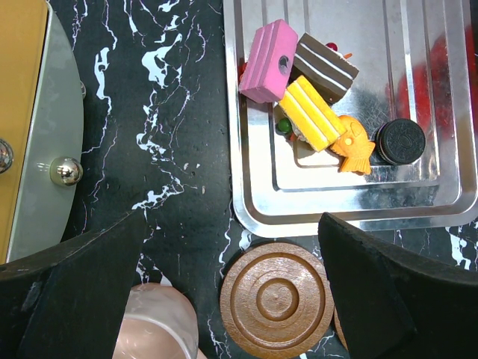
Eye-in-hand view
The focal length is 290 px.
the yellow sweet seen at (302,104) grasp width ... 3.2 cm
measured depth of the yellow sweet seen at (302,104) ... 26.0 cm
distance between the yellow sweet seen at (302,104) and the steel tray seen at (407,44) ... 15.1 cm
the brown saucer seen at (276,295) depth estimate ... 27.7 cm
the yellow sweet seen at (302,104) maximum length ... 6.4 cm
